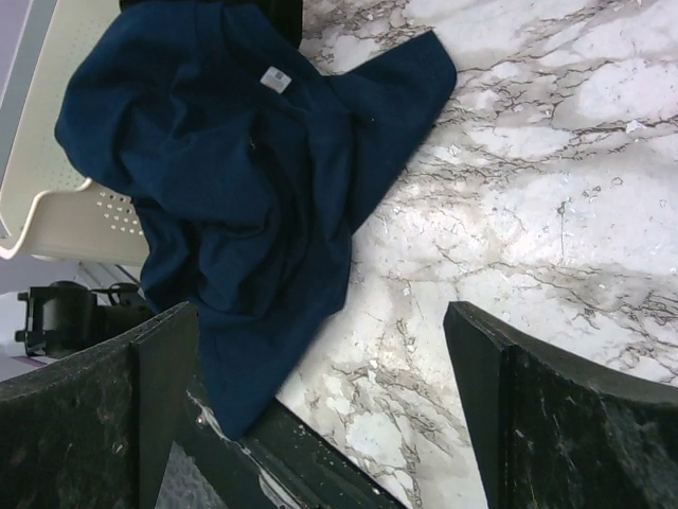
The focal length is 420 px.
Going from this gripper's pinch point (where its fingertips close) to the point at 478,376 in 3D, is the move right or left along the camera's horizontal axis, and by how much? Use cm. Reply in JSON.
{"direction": "right", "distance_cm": 4.5}

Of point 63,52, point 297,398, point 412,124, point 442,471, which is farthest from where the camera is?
point 63,52

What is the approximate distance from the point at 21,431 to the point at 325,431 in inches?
13.34

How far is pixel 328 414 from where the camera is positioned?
376 millimetres

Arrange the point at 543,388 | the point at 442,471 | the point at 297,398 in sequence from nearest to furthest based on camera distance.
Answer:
the point at 543,388 < the point at 442,471 < the point at 297,398

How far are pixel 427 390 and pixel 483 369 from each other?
22.7cm

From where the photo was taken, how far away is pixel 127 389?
0.318 ft

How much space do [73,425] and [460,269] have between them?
11.33 inches

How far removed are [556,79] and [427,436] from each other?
0.934ft

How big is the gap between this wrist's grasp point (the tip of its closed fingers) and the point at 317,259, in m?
0.234

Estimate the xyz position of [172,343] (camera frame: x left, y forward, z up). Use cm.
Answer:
(5.0, 12.3, -2.6)

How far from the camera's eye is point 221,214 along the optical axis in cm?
34.1

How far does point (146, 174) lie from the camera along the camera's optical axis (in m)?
0.351

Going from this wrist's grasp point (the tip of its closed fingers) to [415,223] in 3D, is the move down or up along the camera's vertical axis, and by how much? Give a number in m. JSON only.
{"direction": "up", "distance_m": 0.047}

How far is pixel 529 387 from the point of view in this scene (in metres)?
0.086

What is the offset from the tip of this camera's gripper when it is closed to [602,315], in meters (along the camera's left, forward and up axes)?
(-0.173, 0.113, -0.019)

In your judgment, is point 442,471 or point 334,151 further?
point 334,151

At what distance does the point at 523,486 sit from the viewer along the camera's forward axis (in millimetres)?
89

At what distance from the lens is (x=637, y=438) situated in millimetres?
56

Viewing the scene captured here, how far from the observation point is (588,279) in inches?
10.67

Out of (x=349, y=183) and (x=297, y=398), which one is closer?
(x=349, y=183)

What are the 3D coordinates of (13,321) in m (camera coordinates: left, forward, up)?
(0.357, 0.448, -0.071)

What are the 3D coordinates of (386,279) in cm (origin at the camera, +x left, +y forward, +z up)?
(-3.9, 36.5, -2.0)

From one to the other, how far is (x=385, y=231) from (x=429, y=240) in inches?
1.77

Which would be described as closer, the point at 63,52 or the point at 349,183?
the point at 349,183

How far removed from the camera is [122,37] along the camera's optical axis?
358 millimetres

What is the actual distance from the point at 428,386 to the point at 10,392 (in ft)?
0.962
